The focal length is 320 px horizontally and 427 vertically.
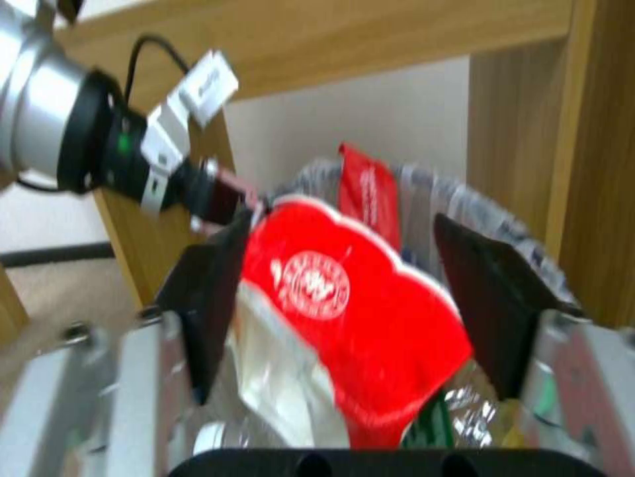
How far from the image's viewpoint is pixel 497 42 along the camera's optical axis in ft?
0.934

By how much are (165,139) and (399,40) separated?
219mm

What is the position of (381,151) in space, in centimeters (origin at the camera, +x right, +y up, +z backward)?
(16.4, 16.3, -82.8)

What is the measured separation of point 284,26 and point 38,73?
0.662ft

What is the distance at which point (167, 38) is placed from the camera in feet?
1.084

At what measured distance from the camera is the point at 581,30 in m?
0.275

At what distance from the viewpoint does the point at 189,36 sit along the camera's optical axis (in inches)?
12.88

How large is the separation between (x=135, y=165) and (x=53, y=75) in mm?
53

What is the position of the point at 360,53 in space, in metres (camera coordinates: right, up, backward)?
(0.041, 0.130, -0.306)

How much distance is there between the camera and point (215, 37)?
325 mm

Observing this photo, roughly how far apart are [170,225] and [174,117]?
38.0 centimetres

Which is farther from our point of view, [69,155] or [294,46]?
[294,46]

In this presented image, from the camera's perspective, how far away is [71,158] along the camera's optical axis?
18.2cm

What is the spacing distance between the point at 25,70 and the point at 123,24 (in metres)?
0.192

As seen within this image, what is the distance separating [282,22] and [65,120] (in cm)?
20.1

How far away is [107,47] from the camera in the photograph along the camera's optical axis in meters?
0.338

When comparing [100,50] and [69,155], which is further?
[100,50]

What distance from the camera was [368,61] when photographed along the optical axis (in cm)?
30.7

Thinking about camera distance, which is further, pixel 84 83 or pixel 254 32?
pixel 254 32

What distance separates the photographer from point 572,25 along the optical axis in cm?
27.5

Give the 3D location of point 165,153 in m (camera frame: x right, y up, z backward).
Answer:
(-0.089, 0.036, -0.188)
